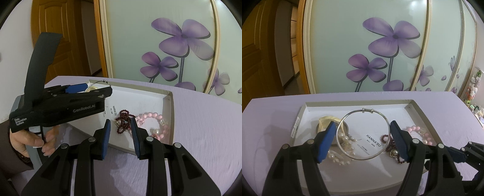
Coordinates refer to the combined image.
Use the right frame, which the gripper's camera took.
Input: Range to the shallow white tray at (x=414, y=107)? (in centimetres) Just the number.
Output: 23.9
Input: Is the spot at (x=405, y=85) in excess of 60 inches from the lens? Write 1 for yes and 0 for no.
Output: 0
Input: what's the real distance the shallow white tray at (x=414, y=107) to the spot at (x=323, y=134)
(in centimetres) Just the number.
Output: 24.3
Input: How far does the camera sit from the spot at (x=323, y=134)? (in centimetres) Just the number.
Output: 8.4
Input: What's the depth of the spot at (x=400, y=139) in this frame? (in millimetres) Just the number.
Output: 80
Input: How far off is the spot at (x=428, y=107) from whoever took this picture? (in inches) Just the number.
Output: 10.9
